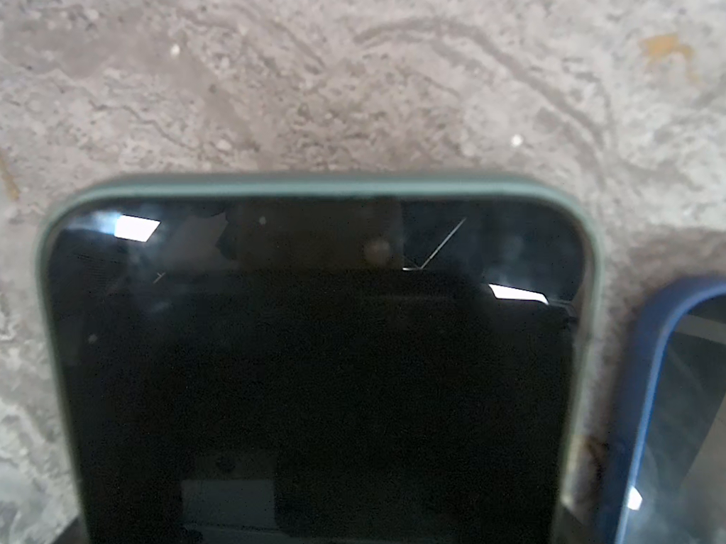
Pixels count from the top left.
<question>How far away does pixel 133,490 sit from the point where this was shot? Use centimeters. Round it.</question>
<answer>I'd estimate 10 centimeters.</answer>
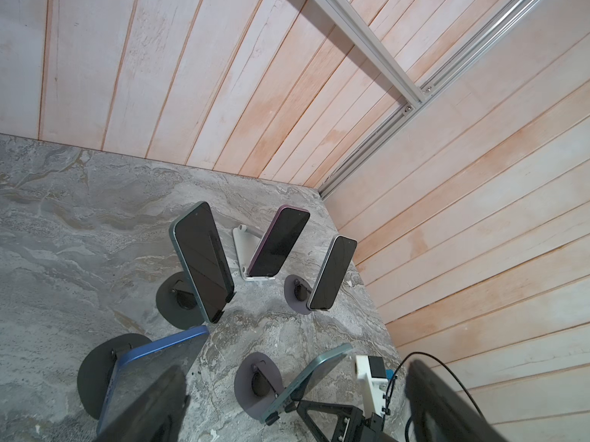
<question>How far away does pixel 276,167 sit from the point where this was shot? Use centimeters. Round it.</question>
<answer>I'd estimate 71 centimeters.</answer>
